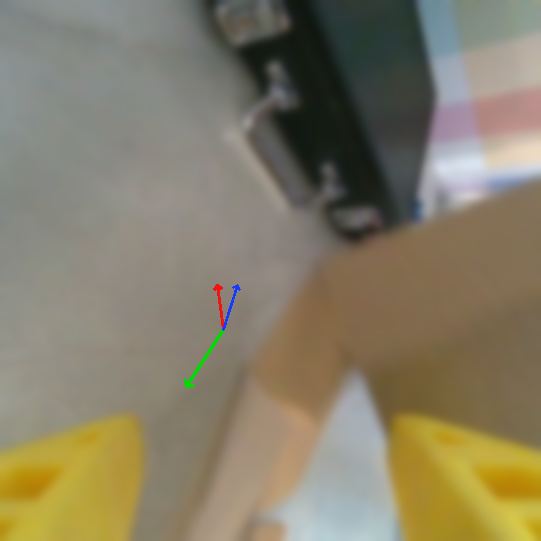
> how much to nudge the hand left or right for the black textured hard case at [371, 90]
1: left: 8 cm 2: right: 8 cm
2
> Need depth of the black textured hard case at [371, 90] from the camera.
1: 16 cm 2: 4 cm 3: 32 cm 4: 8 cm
3
